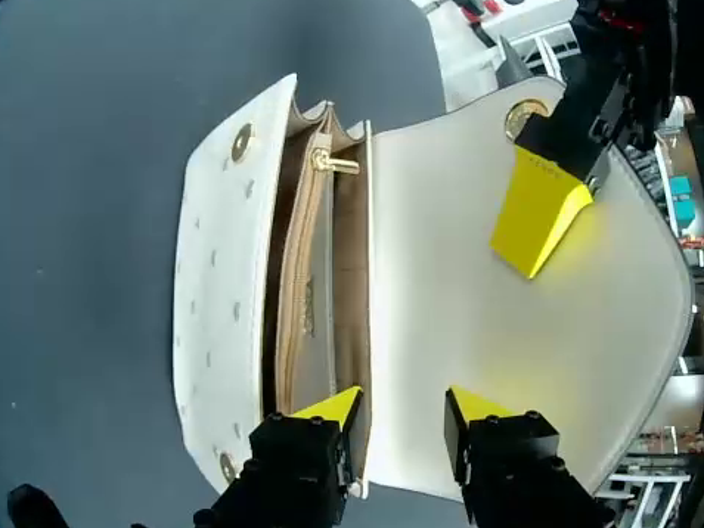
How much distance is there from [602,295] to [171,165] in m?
0.276

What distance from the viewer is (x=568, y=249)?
0.290ft

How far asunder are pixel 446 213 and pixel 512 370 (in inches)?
2.75

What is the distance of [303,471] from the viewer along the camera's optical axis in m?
0.068

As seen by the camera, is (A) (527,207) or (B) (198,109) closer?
(A) (527,207)

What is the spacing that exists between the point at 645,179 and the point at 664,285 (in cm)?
269.4

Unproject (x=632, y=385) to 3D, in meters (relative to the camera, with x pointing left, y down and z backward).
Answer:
(-0.089, 0.040, -0.065)

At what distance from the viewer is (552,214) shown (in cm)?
8.3

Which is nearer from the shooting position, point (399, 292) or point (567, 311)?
point (567, 311)

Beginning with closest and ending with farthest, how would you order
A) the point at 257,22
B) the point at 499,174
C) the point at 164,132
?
the point at 499,174 → the point at 164,132 → the point at 257,22

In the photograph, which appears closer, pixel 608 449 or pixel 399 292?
pixel 608 449

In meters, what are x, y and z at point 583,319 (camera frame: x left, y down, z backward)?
(-0.077, 0.019, -0.082)

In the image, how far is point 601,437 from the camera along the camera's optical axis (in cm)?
6.9

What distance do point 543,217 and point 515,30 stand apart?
378.9 centimetres

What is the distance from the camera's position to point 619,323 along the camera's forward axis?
2.86 inches

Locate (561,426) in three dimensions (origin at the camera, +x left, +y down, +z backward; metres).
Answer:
(-0.071, 0.058, -0.081)

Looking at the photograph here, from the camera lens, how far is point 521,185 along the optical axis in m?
0.088

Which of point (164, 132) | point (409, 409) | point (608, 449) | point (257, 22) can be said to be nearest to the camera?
point (608, 449)

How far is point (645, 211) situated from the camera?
0.068m

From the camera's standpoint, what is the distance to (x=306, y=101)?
29.5 cm

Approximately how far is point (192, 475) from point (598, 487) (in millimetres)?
266

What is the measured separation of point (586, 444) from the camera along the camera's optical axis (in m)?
0.072
